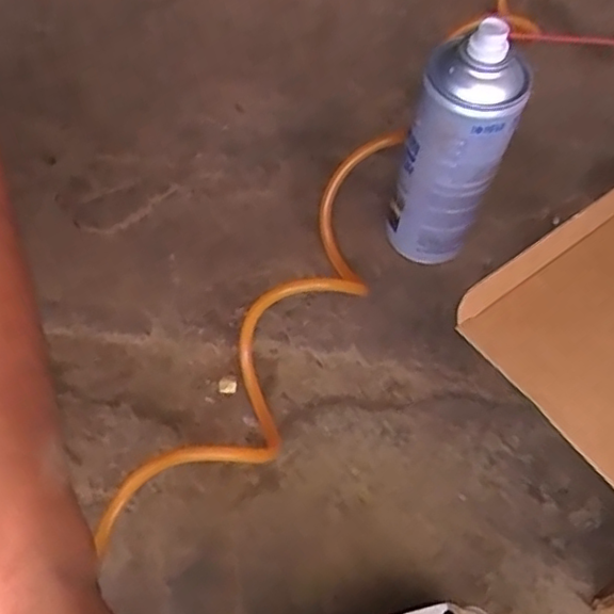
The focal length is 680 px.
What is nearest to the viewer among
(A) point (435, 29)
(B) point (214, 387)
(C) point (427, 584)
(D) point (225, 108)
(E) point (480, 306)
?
(E) point (480, 306)

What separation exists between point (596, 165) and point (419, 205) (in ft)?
0.730

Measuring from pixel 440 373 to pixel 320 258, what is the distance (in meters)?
0.123

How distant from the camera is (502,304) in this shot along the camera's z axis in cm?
36.4

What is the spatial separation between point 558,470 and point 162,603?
10.23 inches

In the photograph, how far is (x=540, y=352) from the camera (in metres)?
0.350

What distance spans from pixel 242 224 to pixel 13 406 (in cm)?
27.8

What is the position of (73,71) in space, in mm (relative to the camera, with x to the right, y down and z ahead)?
(-210, -211, 609)

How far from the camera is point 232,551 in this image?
407mm

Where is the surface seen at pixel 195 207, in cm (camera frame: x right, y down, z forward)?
(-8.9, -7.9, 54.0)

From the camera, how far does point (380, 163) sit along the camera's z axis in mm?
568

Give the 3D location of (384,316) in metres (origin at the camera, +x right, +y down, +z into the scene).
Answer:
(0.056, 0.007, 0.497)

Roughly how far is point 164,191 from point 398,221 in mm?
190

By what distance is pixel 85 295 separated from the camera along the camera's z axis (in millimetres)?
491

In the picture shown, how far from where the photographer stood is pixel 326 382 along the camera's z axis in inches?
18.53

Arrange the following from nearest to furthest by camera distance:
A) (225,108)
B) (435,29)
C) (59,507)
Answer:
(59,507), (225,108), (435,29)

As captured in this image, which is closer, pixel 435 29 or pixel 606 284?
pixel 606 284

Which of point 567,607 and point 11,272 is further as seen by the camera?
point 567,607

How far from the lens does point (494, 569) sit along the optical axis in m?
0.408

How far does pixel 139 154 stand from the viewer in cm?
56.5

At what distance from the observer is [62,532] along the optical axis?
27.2 centimetres

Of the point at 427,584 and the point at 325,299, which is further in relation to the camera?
the point at 325,299

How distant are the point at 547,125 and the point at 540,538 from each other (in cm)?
40.1
